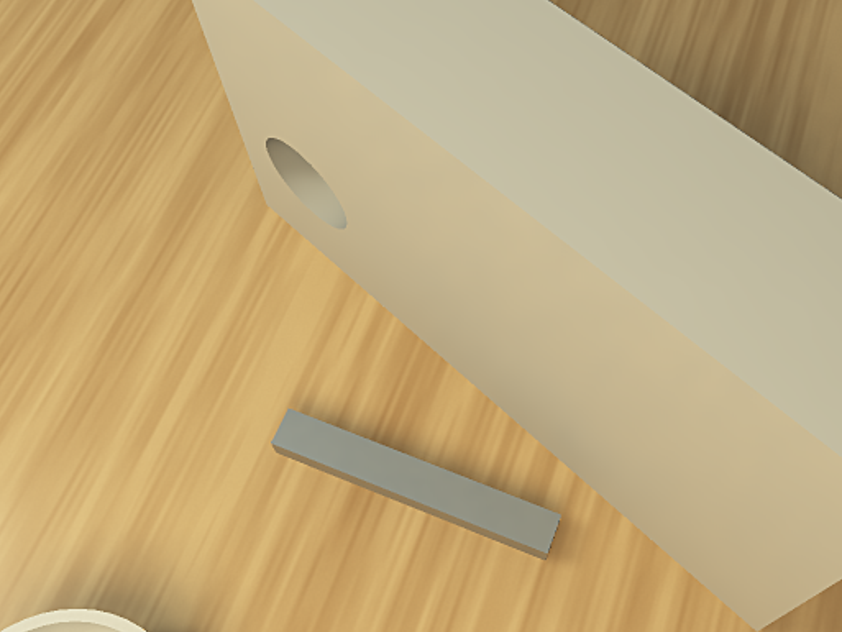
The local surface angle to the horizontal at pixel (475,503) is 0°.
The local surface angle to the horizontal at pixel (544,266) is 90°.
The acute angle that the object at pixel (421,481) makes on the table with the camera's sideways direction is 23°.
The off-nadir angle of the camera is 25°.
